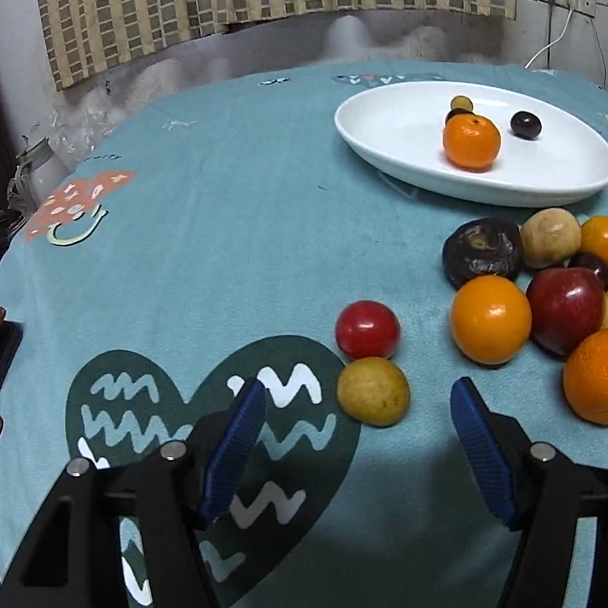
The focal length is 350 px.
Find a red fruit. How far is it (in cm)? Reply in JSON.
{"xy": [367, 329], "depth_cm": 14.0}
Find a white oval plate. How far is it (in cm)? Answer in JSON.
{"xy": [397, 129], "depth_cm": 31.0}
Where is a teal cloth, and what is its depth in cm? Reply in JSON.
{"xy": [221, 226], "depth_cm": 22.5}
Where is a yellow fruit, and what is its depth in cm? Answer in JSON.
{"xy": [373, 390], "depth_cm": 12.5}
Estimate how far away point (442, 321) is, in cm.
16.6
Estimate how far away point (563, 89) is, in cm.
44.1
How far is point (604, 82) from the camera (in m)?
0.91
